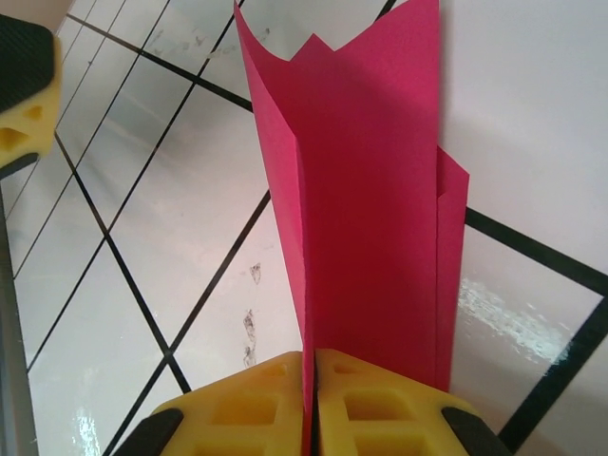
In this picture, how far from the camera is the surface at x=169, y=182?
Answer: 18.6 cm
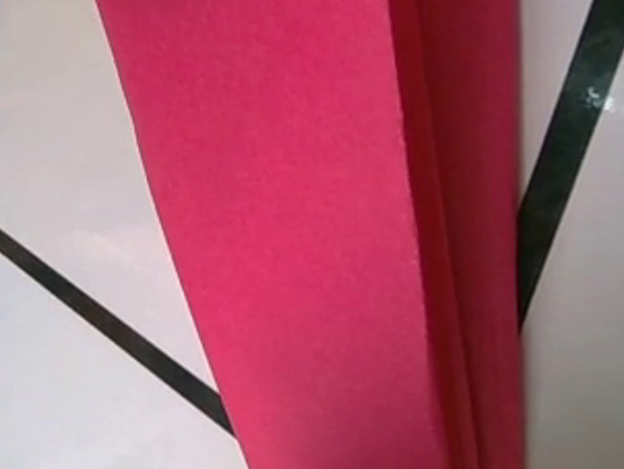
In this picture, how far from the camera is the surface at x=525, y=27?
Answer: 7.2 cm
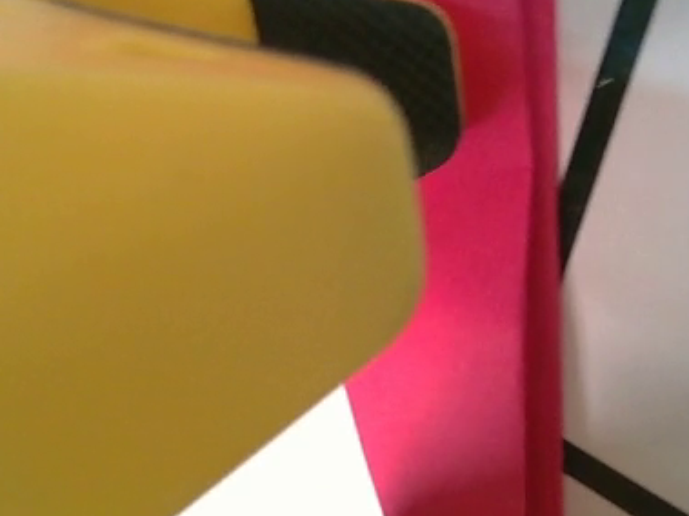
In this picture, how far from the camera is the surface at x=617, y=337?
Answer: 7.8 cm
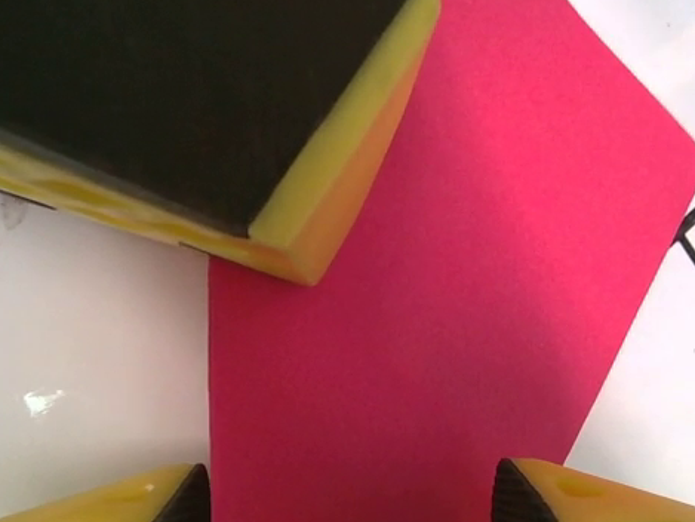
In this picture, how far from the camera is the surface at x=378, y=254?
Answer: 12.8 cm
